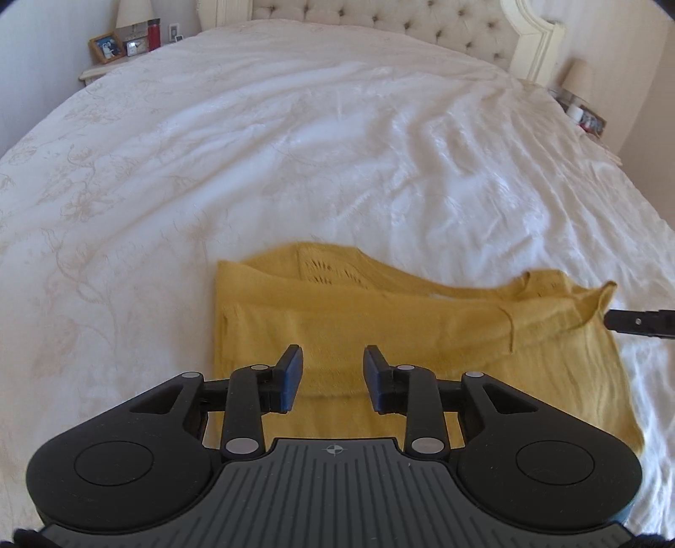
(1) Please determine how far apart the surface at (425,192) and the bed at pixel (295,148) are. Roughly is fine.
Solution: 17 cm.
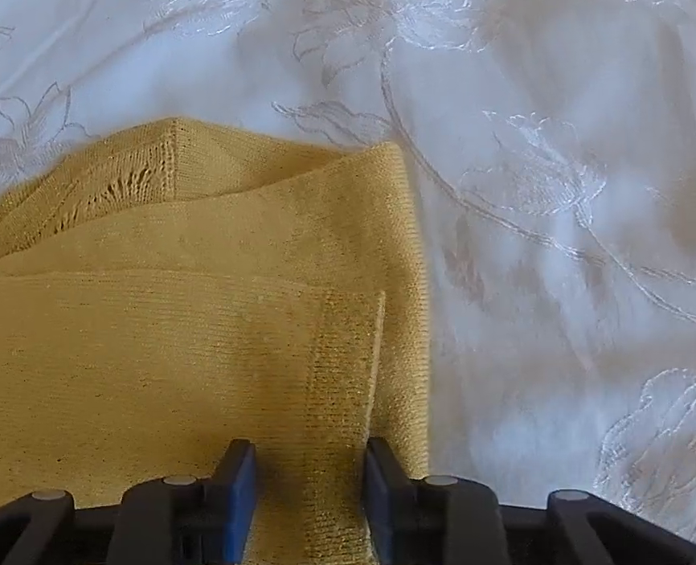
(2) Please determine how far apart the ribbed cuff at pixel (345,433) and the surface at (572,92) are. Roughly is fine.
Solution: 14 cm.
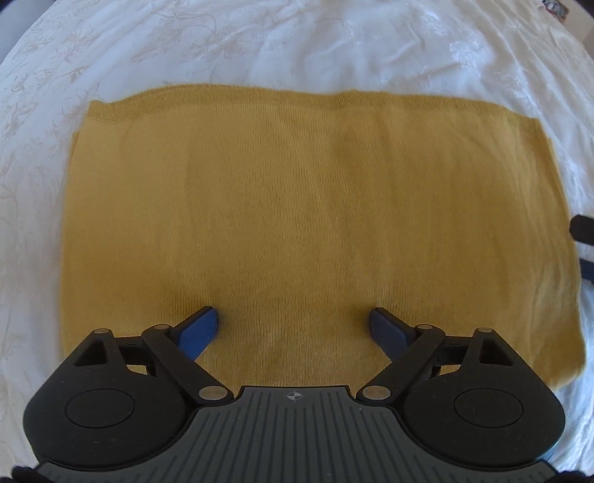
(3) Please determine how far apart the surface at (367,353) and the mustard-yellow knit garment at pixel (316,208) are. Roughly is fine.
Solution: 8 cm.
